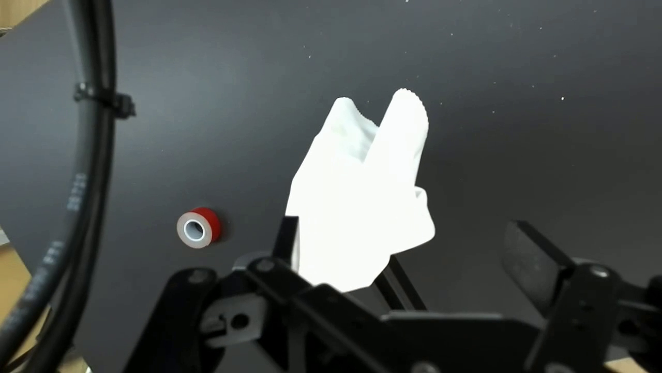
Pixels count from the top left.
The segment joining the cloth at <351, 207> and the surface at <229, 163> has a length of 32 cm.
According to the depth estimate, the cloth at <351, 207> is 22 cm from the camera.
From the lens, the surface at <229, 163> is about 50 cm away.
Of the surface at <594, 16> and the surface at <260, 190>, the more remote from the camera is the surface at <260, 190>.
